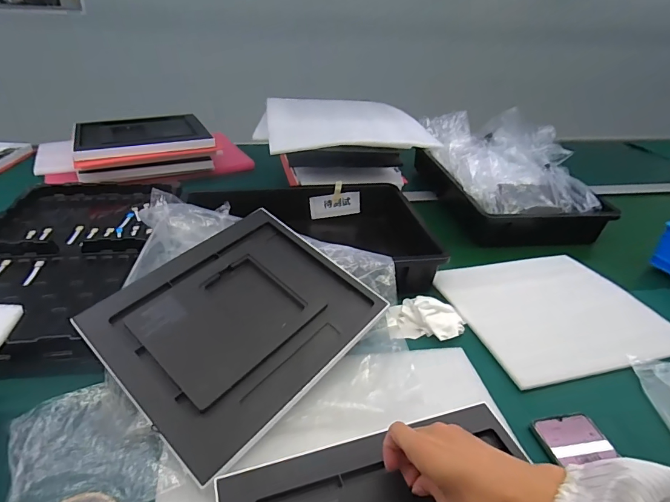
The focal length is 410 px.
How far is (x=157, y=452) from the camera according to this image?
406 millimetres

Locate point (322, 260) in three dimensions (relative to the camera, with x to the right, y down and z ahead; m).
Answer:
(-0.019, 0.014, 0.572)

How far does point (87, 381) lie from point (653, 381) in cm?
70.0

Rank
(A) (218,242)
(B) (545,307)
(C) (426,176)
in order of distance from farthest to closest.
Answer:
(C) (426,176)
(B) (545,307)
(A) (218,242)

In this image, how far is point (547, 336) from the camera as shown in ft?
2.248

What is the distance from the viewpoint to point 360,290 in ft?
1.793

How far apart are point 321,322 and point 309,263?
9.3 centimetres

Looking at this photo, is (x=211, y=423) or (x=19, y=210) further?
(x=19, y=210)

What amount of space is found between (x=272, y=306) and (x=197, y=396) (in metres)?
0.143

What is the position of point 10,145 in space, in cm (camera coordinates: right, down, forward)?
(-87.9, -28.6, 104.3)

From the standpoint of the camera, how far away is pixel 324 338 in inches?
19.79

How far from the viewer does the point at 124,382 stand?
41.6 cm

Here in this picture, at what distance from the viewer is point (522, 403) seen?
19.98 inches

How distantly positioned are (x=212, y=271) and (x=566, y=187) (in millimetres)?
704

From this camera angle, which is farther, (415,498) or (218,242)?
(218,242)

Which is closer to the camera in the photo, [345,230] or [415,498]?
[415,498]

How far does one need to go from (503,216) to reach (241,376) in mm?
556

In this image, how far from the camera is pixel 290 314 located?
0.512m

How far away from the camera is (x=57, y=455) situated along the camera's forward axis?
1.315 ft

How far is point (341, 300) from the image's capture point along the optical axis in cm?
53.4

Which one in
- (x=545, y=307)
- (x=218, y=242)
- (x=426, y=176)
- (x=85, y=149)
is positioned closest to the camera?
(x=218, y=242)

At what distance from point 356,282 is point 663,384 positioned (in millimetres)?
398

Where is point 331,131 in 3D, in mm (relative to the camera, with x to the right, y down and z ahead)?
(-8, -229, 779)
